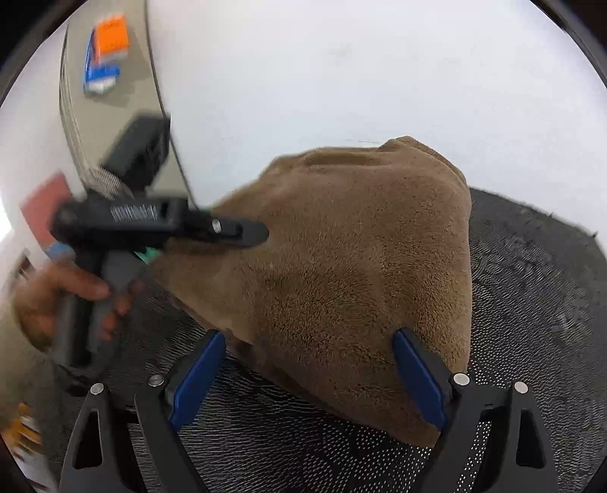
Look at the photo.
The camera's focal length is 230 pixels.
* **pixel column 495, row 328 distance from viewpoint (centimeters):** 15
* **camera-to-pixel column 220, row 150 distance (centimeters):** 70
* **pixel column 250, row 406 depth estimate (centimeters):** 15
* **farther target (pixel column 190, row 87, pixel column 391, row 377):** pixel column 190, row 87
* **farther from camera (pixel column 248, row 80 vs pixel column 315, row 373):** pixel column 248, row 80
